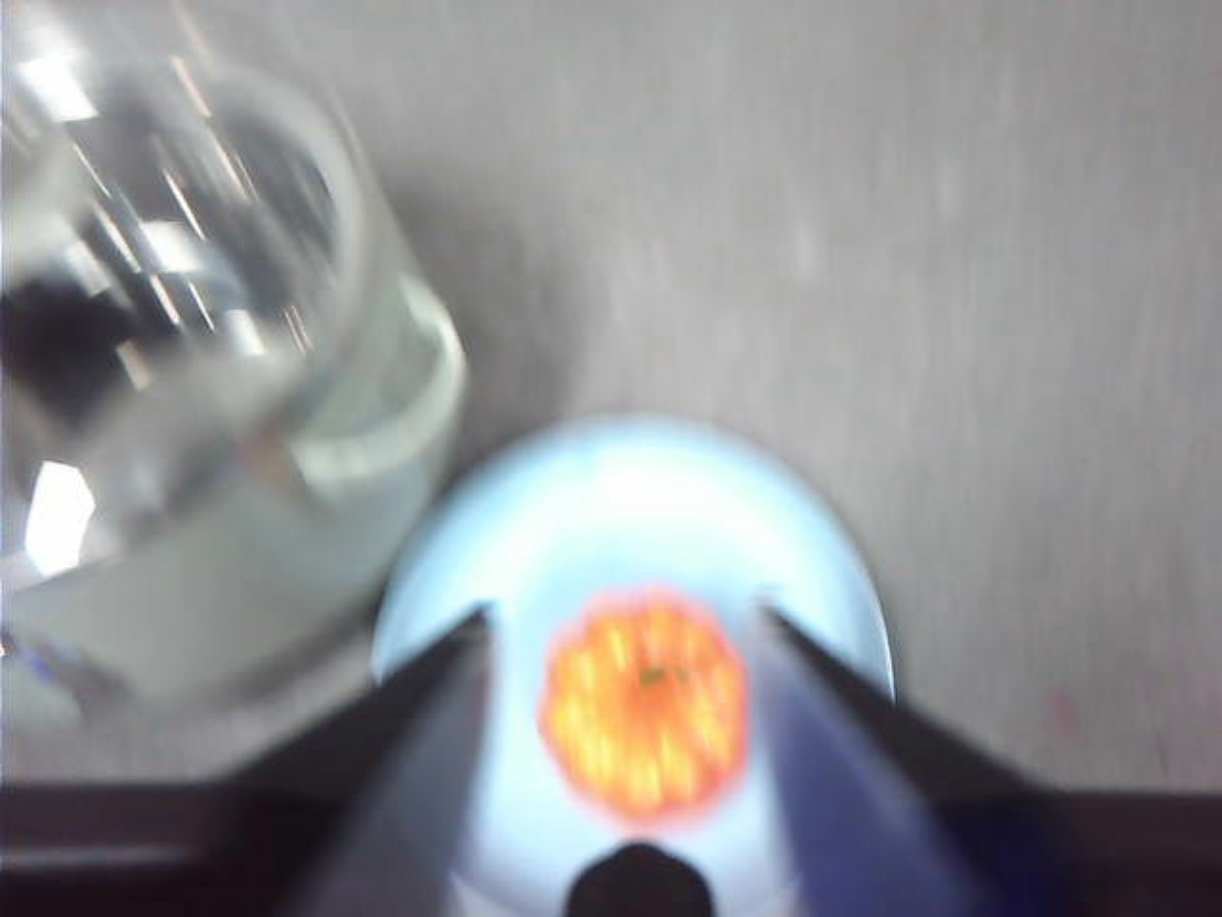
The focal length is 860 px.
Check whether the width of the pumpkin at x=648, y=705 is under 3 centimetres. (yes/no)

no

So how far away from us is the pumpkin at x=648, y=705 in this picture?

approximately 29 centimetres

